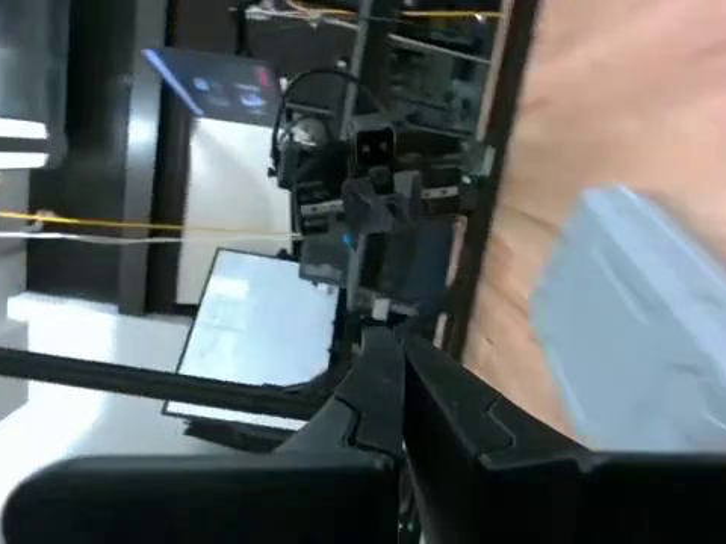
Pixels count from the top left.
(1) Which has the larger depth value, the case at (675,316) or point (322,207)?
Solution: Point (322,207).
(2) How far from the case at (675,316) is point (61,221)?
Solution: 3.78 m.
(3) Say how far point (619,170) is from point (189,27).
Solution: 3.10 m.
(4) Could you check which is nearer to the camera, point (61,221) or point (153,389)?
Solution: Point (153,389).
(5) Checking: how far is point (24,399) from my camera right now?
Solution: 3.32 m.
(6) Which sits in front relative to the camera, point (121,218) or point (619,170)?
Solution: Point (619,170).
